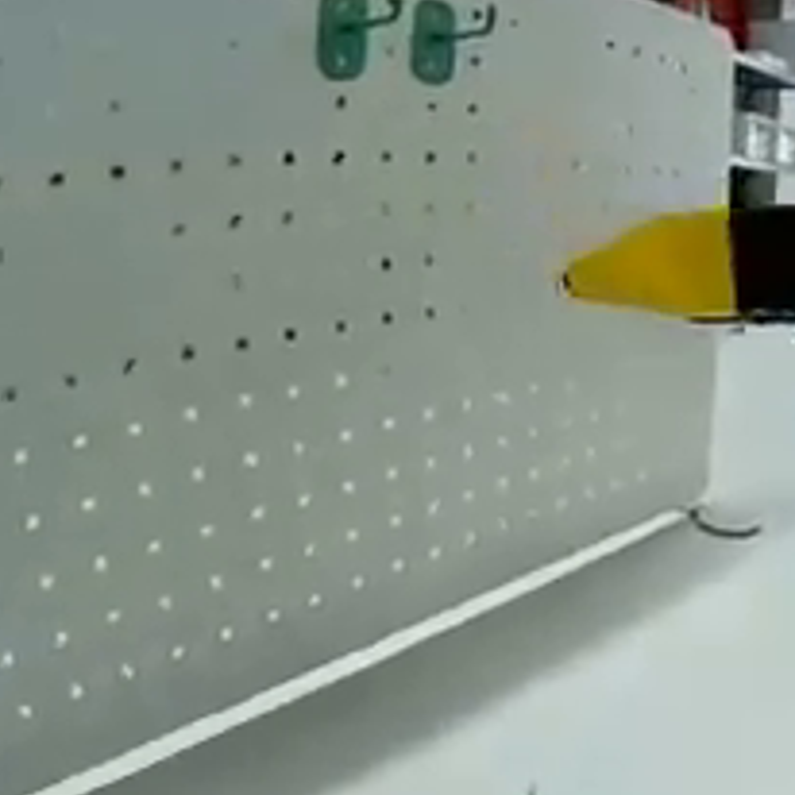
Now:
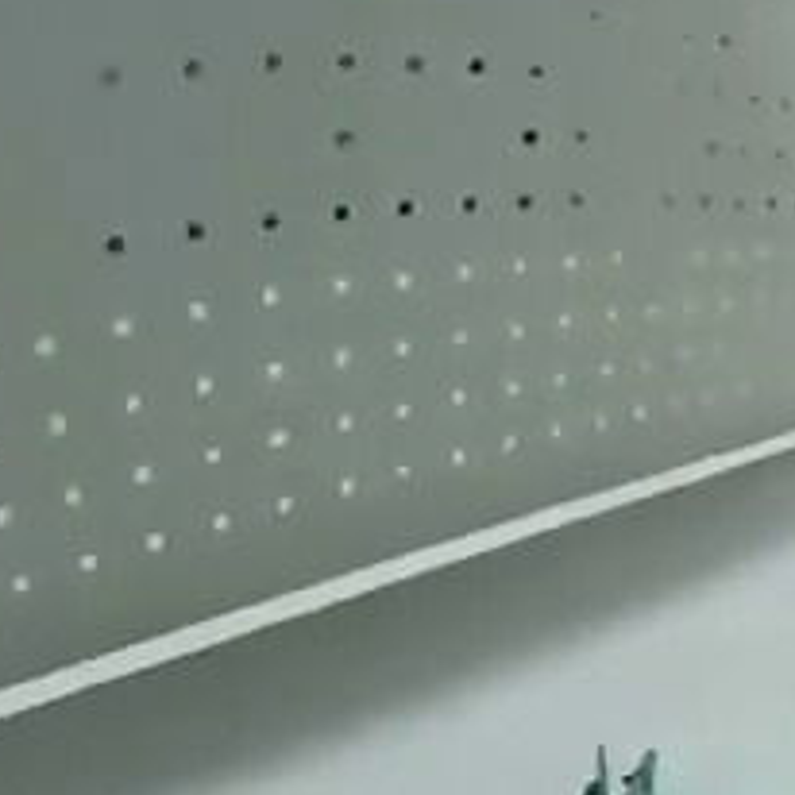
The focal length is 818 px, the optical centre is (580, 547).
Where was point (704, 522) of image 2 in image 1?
[570, 611]
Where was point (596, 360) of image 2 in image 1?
[460, 488]
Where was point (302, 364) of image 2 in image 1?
[230, 522]
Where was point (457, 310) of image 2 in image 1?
[343, 465]
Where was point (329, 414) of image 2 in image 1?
[253, 559]
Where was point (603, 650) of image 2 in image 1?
[492, 723]
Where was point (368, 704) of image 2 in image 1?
[311, 784]
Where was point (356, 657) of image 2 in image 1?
[297, 750]
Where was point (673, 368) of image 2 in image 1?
[529, 486]
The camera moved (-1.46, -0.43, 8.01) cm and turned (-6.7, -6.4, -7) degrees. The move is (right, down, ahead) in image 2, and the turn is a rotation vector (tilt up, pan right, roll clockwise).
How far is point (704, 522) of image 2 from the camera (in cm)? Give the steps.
In image 1: (570, 611)
Lens distortion: small
Corrected for the turn = (570, 611) rotated by (6.7, 6.4, 7) degrees = (660, 519)
Shift in x = 660 - 704 = -44 px
Pixels from centre = 660 - 580 = 80 px
Depth = (focal length * move right - pixels from centre * move ahead) / shift = (818 * (-1.46) - 80 * 8.01) / (-44) = (-1194.28 - 640.8) / (-44) = -1835.08 / (-44) = 41.7 cm
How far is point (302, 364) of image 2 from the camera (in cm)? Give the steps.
In image 1: (230, 522)
Lens distortion: too large to triangulate
Estimated depth ~ 26.7 cm
